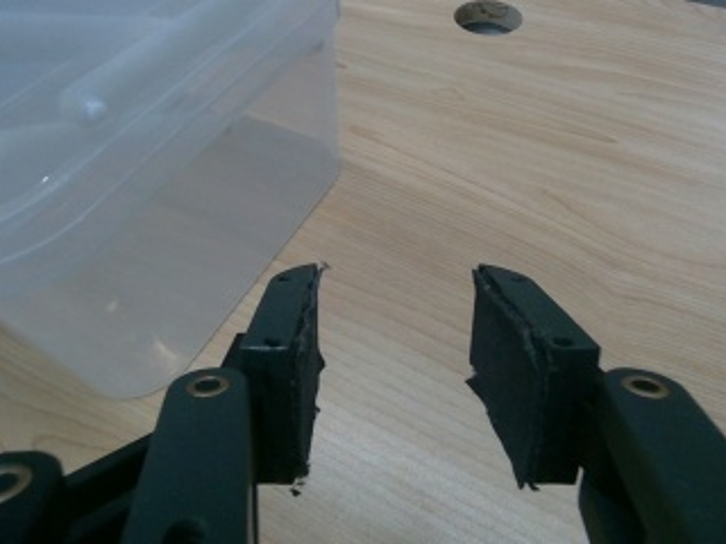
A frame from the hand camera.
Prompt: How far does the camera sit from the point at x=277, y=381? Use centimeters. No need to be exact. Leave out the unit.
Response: 7

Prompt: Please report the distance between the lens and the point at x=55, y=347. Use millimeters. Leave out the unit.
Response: 165

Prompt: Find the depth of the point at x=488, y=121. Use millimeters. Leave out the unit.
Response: 299

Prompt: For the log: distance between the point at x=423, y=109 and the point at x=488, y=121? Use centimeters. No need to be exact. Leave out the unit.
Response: 4

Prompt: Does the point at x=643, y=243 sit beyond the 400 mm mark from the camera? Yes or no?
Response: no

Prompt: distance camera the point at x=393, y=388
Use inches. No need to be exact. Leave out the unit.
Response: 8

